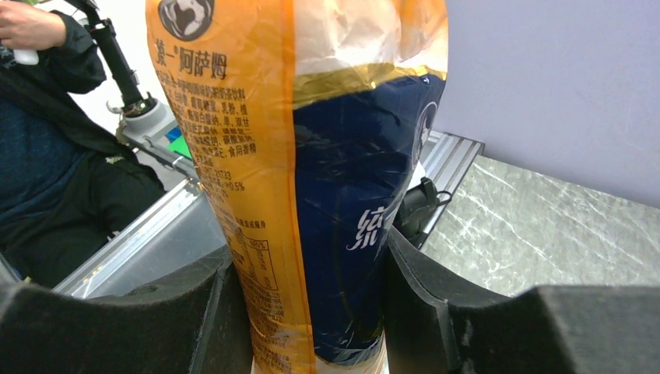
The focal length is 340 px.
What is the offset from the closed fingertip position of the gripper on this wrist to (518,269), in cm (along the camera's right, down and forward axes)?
(31.4, 12.2, 41.7)

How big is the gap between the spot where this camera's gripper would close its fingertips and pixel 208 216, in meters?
0.669

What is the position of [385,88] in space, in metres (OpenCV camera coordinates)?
(0.010, -0.019, 0.066)

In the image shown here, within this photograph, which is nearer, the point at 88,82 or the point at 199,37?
the point at 199,37

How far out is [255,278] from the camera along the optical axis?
0.089 m

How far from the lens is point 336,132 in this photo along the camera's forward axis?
6.7 cm

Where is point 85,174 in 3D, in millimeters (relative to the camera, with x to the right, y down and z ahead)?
(-676, -28, 901)

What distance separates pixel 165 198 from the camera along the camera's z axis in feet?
2.683

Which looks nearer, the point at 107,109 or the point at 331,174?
the point at 331,174

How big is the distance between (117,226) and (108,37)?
1.541ft

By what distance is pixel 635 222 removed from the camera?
1.935ft

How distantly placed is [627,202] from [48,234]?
4.223 ft

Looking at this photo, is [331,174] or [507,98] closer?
[331,174]

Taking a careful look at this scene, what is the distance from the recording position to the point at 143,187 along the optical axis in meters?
0.922

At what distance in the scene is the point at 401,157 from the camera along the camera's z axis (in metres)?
0.076

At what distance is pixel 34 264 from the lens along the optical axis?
31.09 inches

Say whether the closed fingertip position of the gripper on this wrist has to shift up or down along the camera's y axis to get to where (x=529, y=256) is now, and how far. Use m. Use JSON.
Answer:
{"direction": "down", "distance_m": 0.104}

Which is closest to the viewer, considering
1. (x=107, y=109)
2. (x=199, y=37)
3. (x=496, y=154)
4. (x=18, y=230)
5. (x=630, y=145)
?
(x=199, y=37)

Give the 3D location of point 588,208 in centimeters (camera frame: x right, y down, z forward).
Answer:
(47.0, 4.3, 62.1)

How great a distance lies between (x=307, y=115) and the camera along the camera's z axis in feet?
0.210

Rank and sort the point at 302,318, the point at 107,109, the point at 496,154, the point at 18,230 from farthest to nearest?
1. the point at 107,109
2. the point at 18,230
3. the point at 496,154
4. the point at 302,318

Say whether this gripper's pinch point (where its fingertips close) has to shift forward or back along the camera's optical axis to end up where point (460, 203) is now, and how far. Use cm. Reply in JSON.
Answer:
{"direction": "forward", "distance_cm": 52.4}

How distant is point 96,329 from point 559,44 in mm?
680

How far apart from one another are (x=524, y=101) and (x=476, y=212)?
0.230 meters

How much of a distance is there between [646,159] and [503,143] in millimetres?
237

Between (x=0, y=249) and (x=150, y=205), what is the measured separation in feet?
1.067

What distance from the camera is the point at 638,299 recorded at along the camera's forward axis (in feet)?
0.110
